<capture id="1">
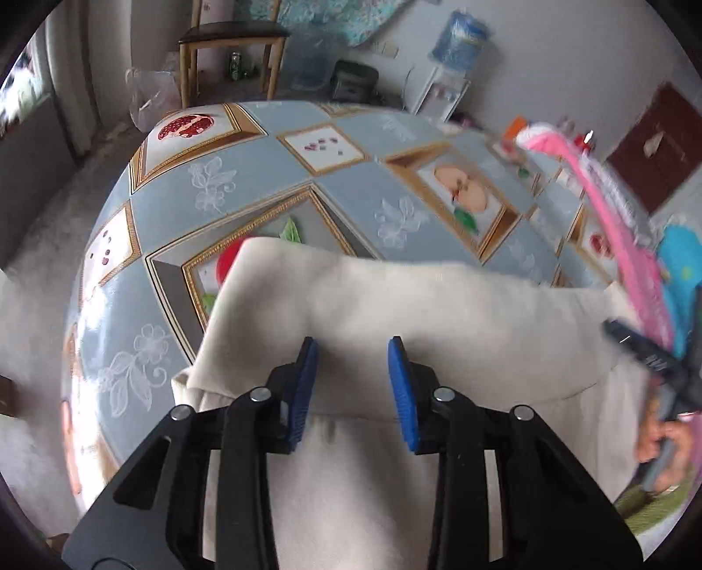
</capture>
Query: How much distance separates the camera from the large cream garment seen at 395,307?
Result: 14 cm
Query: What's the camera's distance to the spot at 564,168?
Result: 39 cm
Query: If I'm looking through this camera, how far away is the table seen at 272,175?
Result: 20 cm
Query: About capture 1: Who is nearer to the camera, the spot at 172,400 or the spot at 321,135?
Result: The spot at 172,400
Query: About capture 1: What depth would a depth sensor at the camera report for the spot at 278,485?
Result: 8 cm
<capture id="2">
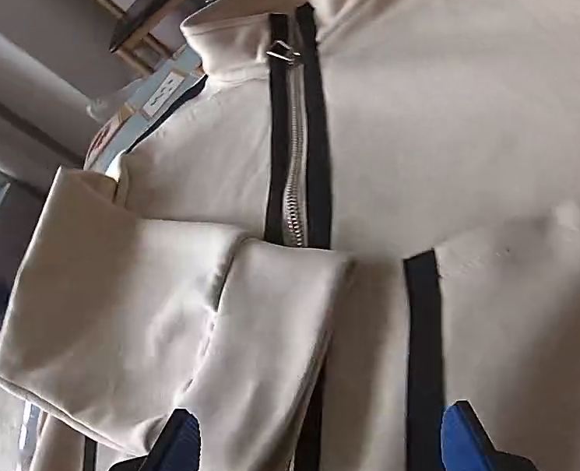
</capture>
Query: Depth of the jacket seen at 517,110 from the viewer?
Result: 18 cm
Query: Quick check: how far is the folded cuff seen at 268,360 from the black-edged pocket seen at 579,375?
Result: 13 cm
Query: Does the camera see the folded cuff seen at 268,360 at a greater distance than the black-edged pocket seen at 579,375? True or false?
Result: True
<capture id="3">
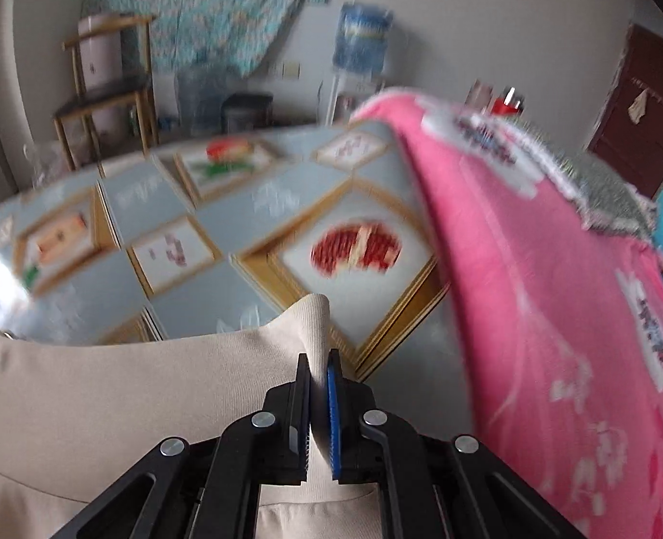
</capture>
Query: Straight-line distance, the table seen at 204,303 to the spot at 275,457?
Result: 15 cm
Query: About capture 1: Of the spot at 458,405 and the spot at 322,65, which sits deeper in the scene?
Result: The spot at 322,65
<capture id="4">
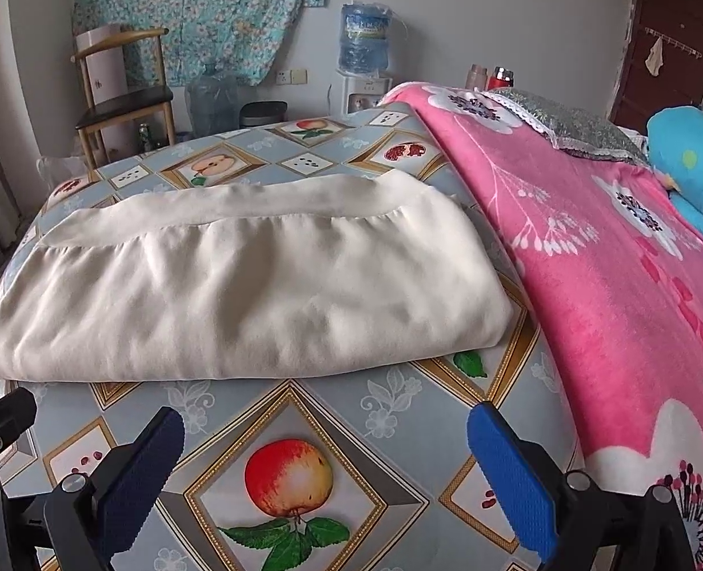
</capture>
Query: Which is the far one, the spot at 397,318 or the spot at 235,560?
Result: The spot at 397,318
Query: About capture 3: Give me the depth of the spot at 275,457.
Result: 6 cm
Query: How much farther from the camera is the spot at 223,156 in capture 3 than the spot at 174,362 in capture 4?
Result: 10 cm
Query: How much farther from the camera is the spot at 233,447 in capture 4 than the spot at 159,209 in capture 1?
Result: 6 cm
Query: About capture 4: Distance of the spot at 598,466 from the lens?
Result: 22 cm
